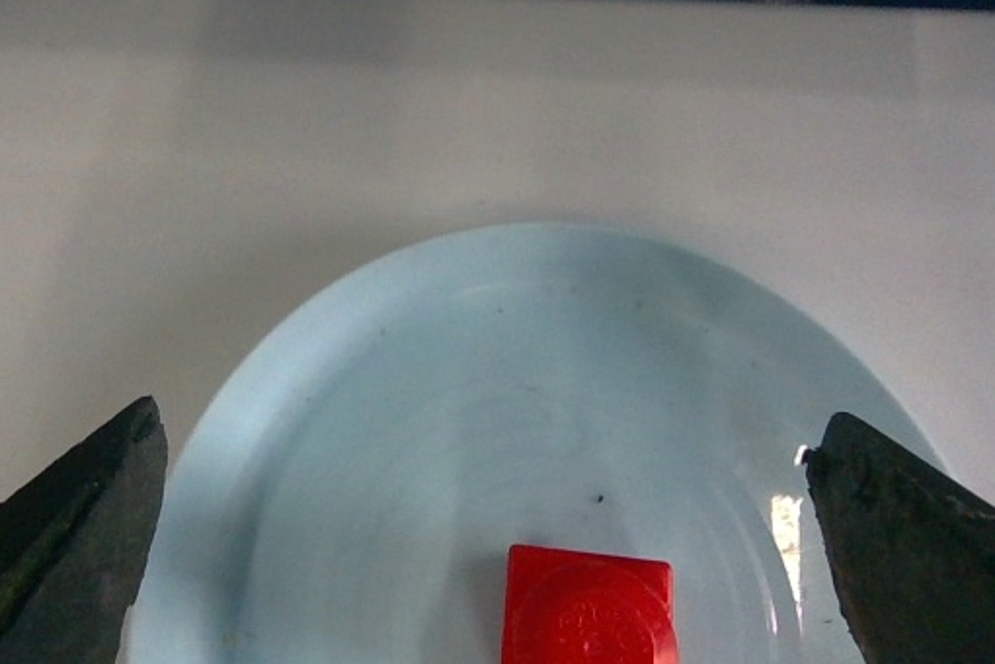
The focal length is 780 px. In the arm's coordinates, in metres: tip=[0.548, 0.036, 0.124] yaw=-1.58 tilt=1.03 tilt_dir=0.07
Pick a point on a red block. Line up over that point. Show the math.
Red block: at (588, 618)
Where the gripper would land: (507, 532)
Gap right in the image ≈ 0.016 m
Gap up in the image ≈ -0.019 m
Image right, in the arm's axes = (cos(yaw), sin(yaw)) = (cos(-1.58), sin(-1.58)) = (-0.009, -1.000)
Image up, in the arm's axes = (-sin(yaw), cos(yaw)) = (1.000, -0.009)
Move = gap right · image right + gap up · image up = 0.016 · (-0.009, -1.000) + (-0.019) · (1.000, -0.009) = (-0.019, -0.016) m
Target = tip + move = (0.548, 0.036) + (-0.019, -0.016) = (0.529, 0.020) m
Length of the move = √((-0.019)² + (-0.016)²) = 0.025 m
Lined up before the move (within 0.02 m)? 0.025 ≥ 0.02, so no
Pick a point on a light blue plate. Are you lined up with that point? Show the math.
Light blue plate: at (570, 387)
Where the gripper would land: (507, 532)
Gap right in the image ≈ 0.017 m
Gap up in the image ≈ 0.035 m
Image right, in the arm's axes = (cos(yaw), sin(yaw)) = (cos(-1.58), sin(-1.58)) = (-0.009, -1.000)
Image up, in the arm's axes = (-sin(yaw), cos(yaw)) = (1.000, -0.009)
Move = gap right · image right + gap up · image up = 0.017 · (-0.009, -1.000) + 0.035 · (1.000, -0.009) = (0.035, -0.017) m
Target = tip + move = (0.548, 0.036) + (0.035, -0.017) = (0.583, 0.019) m
Length of the move = √(0.035² + (-0.017)²) = 0.039 m
Lined up (within 0.02 m)? 0.039 ≥ 0.02, so no
